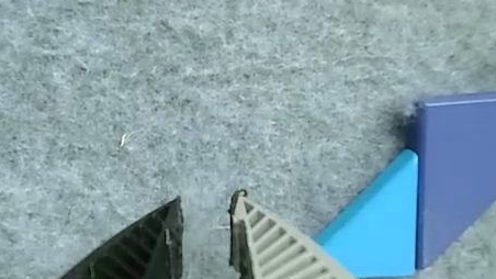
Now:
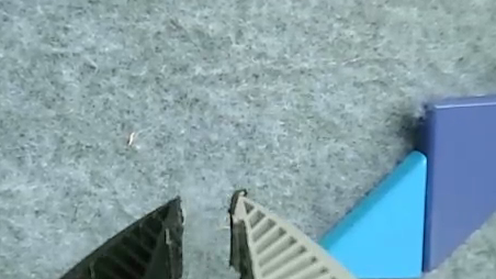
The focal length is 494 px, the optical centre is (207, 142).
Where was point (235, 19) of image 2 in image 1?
[225, 19]
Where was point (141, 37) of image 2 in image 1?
[131, 39]
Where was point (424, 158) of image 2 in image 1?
[415, 157]
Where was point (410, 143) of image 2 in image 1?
[403, 141]
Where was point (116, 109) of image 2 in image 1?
[108, 111]
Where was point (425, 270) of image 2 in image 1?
[418, 268]
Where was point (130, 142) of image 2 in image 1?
[121, 143]
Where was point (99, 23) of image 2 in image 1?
[89, 25]
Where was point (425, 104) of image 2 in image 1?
[416, 103]
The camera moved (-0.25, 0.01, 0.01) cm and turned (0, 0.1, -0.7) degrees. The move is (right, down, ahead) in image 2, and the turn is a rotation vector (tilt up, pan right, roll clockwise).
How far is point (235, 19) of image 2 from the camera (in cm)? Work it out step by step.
Match in image 1: (225, 19)
Lens distortion: small
With the camera's turn undone = (225, 19) rotated by (0, -0.1, 0.7) degrees = (226, 19)
Shift in x = 226 − 235 = -9 px, too small to triangulate
Estimated depth ≈ 13.1 cm
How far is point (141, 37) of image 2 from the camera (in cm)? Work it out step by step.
Match in image 1: (131, 39)
Lens distortion: small
With the camera's turn undone = (131, 39) rotated by (0, -0.1, 0.7) degrees = (131, 38)
Shift in x = 131 − 141 = -10 px
Pixels from centre = 131 − 207 = -76 px
Depth = (focal length × move right − pixels from centre × move ahead) / shift = (494 × (-0.25) − (-76) × 0.01) / (-10) = (-123.5 − (-0.76)) / (-10) = -122.74 / (-10) = 12.3 cm
